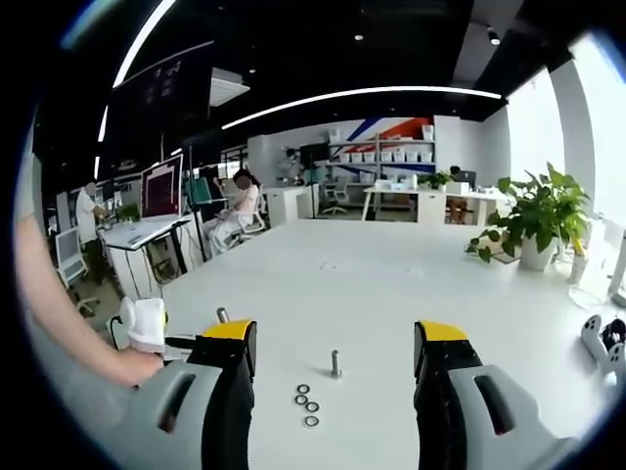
Prompt: Would point (184, 222) be farther from the viewpoint than point (447, 176)? Format: JSON
Response: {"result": false}

Prompt: Would point (386, 281) be farther from the viewpoint than point (400, 391)? Format: JSON
Response: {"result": true}

Prompt: Would point (354, 368) be farther from the viewpoint than point (426, 152)? Format: JSON
Response: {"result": false}

Prompt: Where along the depth axis is point (406, 155), counting from the camera (inches)? Format: JSON
Response: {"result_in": 183.0}

Prompt: So how far is point (406, 155) from point (426, 152) (inches)? Format: JSON
Response: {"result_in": 21.3}

Prompt: Determine the distance from point (447, 176) to point (354, 368). (in inches) Format: JSON
Response: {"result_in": 126.8}

